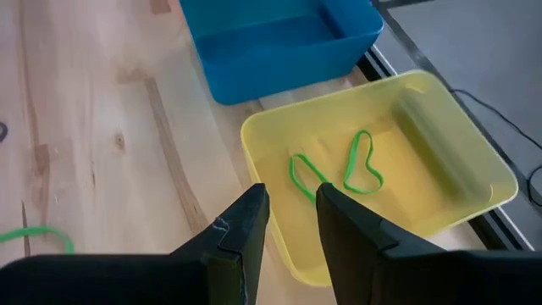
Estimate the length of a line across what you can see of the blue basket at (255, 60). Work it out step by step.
Real size ≈ 18.4 cm
Edges: (198, 52), (364, 52)
Apparent size = 364 - 198 = 166 px
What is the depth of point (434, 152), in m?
0.264
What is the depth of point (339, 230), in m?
0.081
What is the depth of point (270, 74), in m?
0.264
